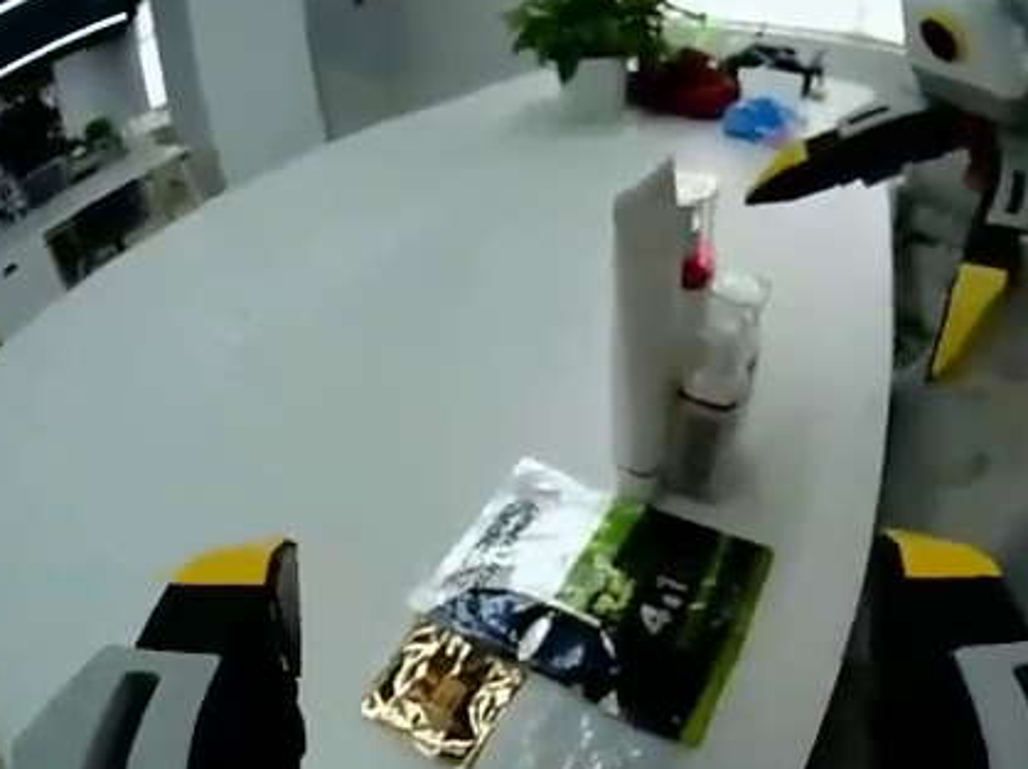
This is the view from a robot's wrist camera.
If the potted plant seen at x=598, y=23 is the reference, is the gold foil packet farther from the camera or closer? closer
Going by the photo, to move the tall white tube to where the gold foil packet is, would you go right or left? left
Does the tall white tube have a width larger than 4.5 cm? no
